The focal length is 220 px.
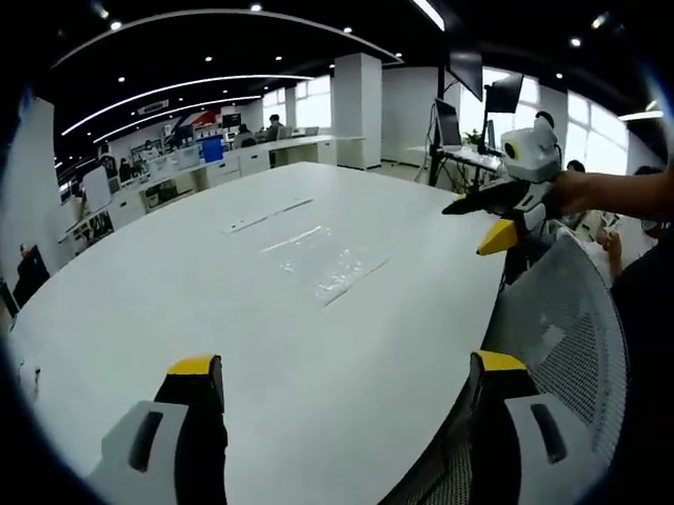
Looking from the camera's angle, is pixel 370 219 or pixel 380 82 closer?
pixel 370 219

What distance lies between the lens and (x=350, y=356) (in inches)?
9.89

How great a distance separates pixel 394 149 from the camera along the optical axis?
4.789m

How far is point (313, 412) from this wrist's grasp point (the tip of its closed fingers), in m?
0.136

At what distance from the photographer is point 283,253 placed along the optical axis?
443 millimetres

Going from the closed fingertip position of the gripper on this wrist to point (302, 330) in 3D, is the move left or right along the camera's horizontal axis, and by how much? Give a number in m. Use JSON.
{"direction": "left", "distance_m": 0.052}

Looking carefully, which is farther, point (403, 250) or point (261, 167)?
point (261, 167)

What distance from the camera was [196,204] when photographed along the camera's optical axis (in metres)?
0.748

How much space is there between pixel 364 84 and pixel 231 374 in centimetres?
474.0

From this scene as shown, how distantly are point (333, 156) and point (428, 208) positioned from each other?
10.151 ft

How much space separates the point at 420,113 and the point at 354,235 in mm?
4895

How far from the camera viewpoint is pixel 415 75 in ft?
11.688

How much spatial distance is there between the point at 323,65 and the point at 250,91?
3.047m

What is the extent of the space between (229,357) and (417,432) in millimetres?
241

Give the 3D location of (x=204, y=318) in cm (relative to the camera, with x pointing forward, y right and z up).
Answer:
(29.0, -21.6, -10.1)

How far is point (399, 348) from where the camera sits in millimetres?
257

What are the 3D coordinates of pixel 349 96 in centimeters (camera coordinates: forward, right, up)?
(367.8, 12.1, 317.2)

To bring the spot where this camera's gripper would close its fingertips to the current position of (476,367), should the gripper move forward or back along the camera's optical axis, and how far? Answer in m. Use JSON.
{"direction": "back", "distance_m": 0.041}

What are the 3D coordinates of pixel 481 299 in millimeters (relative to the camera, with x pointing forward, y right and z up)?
(320, 235, -77)

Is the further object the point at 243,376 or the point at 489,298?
the point at 489,298

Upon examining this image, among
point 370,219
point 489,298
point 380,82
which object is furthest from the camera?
point 380,82

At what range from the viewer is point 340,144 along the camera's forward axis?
3969mm

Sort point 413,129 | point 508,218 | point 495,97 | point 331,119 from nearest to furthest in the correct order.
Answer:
point 508,218
point 495,97
point 413,129
point 331,119

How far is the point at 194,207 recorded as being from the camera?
0.717 meters

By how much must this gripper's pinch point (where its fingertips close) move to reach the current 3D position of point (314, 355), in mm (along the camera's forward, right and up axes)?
(128, -33, -74)

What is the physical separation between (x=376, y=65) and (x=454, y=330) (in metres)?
5.092

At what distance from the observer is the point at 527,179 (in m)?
0.196
